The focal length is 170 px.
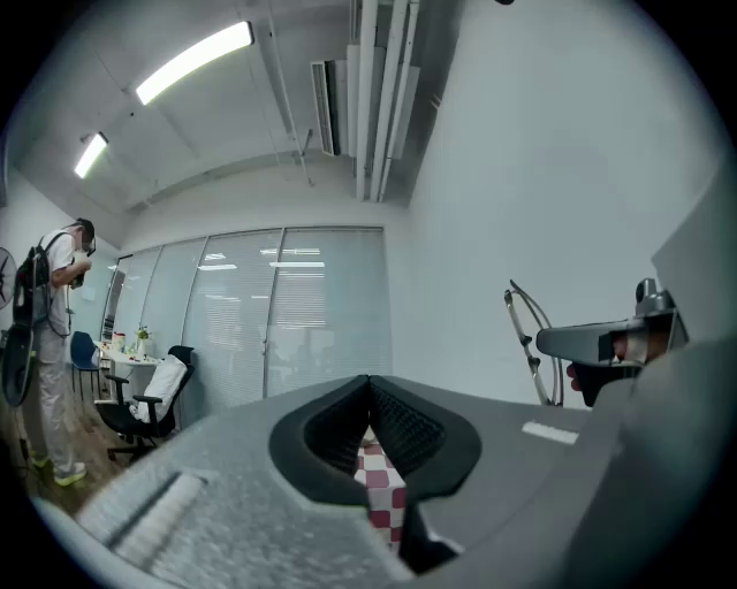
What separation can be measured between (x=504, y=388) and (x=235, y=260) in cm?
232.1

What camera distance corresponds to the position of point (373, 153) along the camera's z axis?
135.8 cm

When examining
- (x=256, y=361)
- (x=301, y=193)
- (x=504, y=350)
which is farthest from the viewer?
(x=301, y=193)

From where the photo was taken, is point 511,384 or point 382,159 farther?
point 382,159

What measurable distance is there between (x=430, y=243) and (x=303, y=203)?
1.492m

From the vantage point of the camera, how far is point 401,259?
163.6 centimetres

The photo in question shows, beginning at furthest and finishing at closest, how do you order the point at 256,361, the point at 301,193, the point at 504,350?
the point at 301,193 → the point at 256,361 → the point at 504,350

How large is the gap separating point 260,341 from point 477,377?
159.6cm

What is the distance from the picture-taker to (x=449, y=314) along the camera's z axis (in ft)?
3.234

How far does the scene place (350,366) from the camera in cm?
134.7

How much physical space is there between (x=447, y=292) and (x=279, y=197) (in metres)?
2.132

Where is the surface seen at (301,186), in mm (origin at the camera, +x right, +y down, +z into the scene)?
(-845, -1344, 1887)

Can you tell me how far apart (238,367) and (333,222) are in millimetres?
1678

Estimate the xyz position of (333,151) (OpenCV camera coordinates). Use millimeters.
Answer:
(-335, -1356, 1353)

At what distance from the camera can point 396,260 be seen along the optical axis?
1.629 metres

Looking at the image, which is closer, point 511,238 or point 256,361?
point 511,238

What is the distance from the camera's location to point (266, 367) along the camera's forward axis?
4.261 ft

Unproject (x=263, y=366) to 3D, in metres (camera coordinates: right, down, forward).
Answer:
(-0.903, 0.618, 1.290)

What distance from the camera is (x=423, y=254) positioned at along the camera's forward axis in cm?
141.8

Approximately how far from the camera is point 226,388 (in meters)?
1.201

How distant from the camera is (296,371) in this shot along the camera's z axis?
1.309 meters

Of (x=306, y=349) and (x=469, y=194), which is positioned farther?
(x=306, y=349)

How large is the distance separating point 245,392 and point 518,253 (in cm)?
201.9
